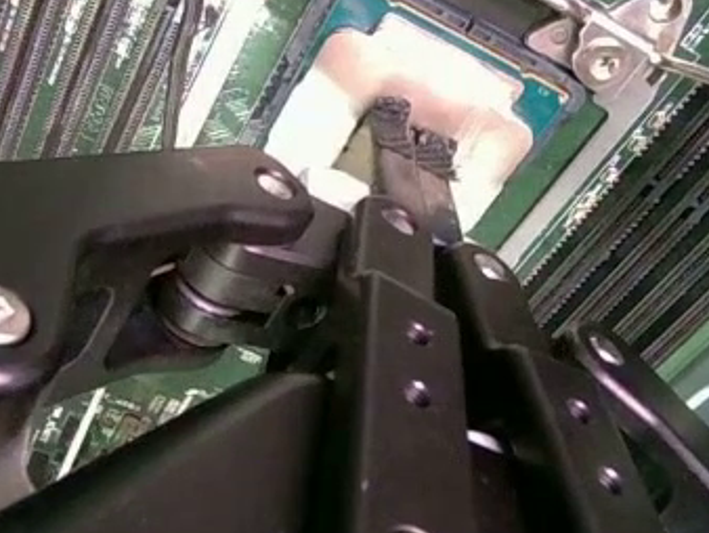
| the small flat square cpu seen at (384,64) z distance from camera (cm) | 14 |
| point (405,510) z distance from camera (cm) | 7 |
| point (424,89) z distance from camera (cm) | 15 |
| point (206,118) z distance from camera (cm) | 16 |
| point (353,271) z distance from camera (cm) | 10 |
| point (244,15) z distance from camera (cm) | 14 |
